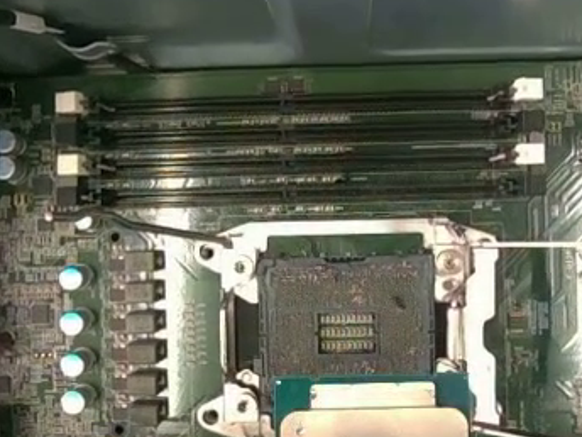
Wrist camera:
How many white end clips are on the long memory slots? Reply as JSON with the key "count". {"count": 4}
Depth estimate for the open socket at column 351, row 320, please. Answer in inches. 8.8
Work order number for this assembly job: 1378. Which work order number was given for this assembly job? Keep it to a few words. Work order 1378
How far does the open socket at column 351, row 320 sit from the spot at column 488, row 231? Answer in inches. 2.2
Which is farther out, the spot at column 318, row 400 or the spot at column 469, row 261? spot at column 469, row 261
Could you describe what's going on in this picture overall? A green circuit board is seen from above, with long black slots running across the upper part and a square processor socket in a metal frame below them. A processor with a silvery metal top and a green edge is at the bottom, partly covering the socket. Round capacitors and dark square components line the left side.
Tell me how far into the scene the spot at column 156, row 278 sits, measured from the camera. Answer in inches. 9.2
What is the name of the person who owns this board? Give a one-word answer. Unknown
